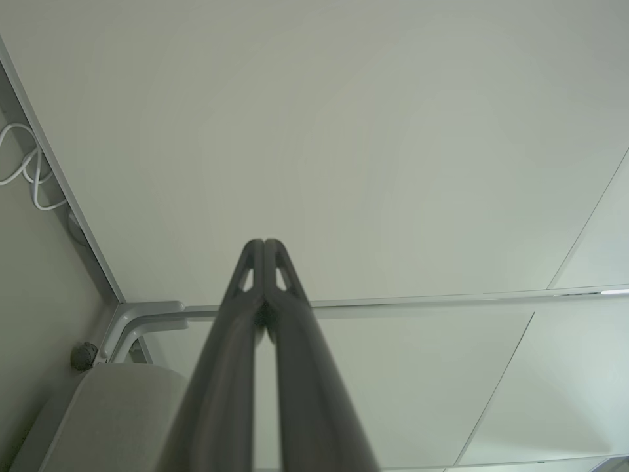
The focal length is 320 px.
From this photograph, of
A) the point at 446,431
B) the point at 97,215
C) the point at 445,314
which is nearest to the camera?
the point at 97,215

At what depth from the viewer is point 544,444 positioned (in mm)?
1550

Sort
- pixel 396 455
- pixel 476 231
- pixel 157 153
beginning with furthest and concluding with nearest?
pixel 396 455, pixel 476 231, pixel 157 153

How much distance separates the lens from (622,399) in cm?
133.3

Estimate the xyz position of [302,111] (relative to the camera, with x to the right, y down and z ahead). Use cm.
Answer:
(-2.2, -23.5, 59.7)

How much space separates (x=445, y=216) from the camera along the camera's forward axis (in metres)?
0.78

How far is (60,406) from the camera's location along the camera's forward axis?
0.56 m

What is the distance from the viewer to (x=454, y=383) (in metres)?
1.18

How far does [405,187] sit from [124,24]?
61.2 cm

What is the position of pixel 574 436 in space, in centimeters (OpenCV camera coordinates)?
(114.7, 88.4, 151.5)

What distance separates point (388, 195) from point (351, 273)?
0.24m

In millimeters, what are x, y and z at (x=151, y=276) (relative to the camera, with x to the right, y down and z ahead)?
(-431, 108, 807)

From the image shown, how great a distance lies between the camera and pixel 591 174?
2.431ft

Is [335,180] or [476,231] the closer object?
[335,180]

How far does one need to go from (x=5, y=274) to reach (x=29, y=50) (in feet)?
1.37

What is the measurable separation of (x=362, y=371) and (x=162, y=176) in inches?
34.80

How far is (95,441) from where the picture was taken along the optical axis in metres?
0.50

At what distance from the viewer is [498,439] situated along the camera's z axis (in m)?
1.48

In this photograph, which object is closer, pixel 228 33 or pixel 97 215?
pixel 228 33

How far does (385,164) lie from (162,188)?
476 mm

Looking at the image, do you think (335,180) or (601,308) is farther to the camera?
(601,308)

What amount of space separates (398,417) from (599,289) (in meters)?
0.81

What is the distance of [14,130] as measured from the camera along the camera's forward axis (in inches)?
22.27
